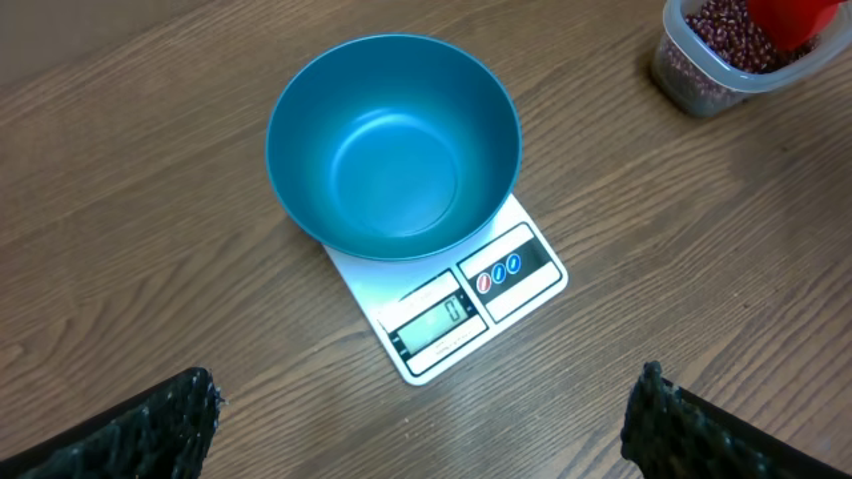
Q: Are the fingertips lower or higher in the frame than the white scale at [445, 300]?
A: lower
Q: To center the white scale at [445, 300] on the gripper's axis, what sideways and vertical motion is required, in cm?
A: 1.3 right, then 11.5 down
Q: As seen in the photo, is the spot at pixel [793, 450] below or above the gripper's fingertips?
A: below
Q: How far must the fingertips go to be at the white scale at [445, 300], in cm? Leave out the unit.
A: 23.7
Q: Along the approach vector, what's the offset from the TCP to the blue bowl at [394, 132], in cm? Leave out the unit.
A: 28.6
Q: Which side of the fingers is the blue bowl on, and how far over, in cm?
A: 2.7 left
